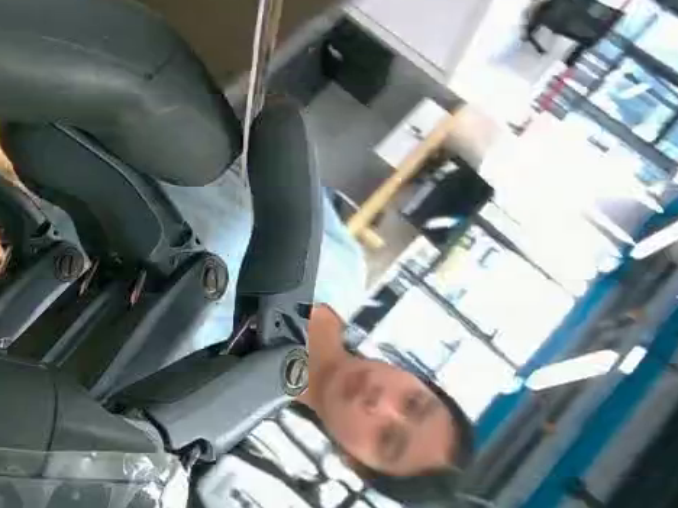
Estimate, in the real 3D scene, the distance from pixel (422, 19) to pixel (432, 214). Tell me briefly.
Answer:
~268 cm
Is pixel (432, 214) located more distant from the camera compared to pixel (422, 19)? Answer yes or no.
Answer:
Yes
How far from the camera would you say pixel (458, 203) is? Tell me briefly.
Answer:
334 cm.
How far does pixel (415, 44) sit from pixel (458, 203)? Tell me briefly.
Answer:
Just about 267 cm.
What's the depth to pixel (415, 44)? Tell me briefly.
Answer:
Somewhere near 72 cm.
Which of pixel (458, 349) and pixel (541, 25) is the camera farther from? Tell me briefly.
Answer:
Farther: pixel (541, 25)
